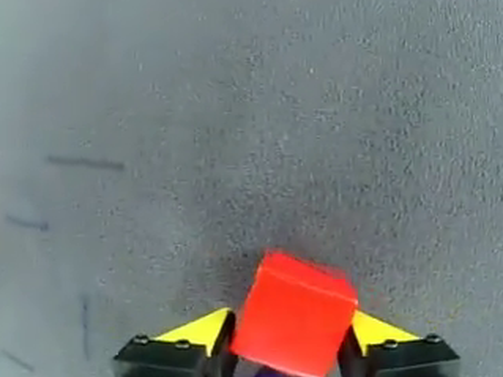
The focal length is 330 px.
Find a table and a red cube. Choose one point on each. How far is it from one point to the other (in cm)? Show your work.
Table: pixel (287, 60), depth ≈ 12.0 cm
Red cube: pixel (294, 314), depth ≈ 8.6 cm
Gap across the image ≈ 8.3 cm
Depth gap = 12.0 − 8.6 = 3.4 cm
Distance = √(gap across the image² + depth gap²) = √(8.3² + 3.4²) = 9.0 cm
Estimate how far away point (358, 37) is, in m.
0.12
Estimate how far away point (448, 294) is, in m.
0.12
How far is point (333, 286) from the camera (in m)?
0.09
